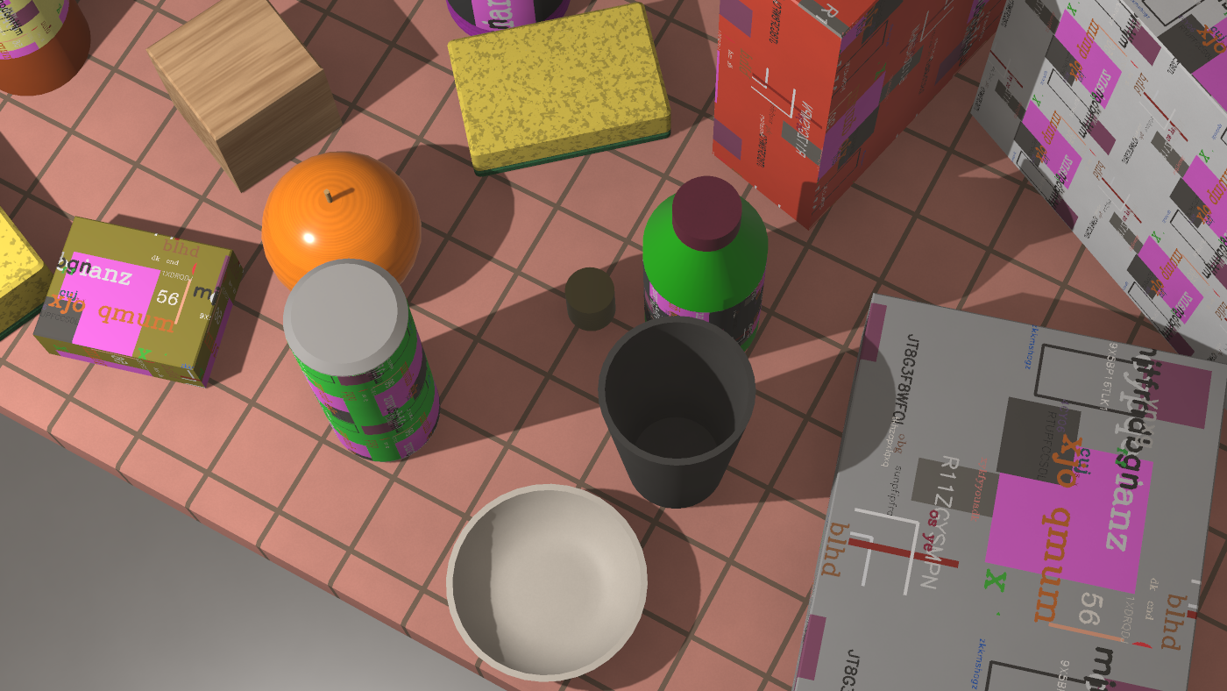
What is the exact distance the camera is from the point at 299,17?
40.50 inches

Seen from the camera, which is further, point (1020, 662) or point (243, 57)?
point (243, 57)

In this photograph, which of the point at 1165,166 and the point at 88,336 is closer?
the point at 1165,166

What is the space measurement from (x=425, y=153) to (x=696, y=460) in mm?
259

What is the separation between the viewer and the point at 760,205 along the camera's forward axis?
0.98 metres

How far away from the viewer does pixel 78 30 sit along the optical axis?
1.01 meters

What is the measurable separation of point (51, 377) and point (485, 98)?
0.25m

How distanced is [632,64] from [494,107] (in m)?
0.07

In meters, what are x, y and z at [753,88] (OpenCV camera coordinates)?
(0.064, -0.117, 0.896)

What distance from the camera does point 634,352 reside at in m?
0.86

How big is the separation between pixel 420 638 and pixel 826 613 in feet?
0.65

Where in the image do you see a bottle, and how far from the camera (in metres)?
(706, 258), 0.857 metres

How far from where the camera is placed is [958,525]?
0.87 m

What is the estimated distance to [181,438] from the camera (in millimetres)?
951

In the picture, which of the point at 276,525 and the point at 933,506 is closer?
the point at 933,506

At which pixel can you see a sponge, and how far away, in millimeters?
(560, 89), 979 millimeters

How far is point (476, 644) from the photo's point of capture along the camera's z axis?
0.89 meters

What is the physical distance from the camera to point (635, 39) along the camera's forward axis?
3.241ft

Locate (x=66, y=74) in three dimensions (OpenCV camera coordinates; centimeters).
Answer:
(-28.1, -13.9, 101.3)
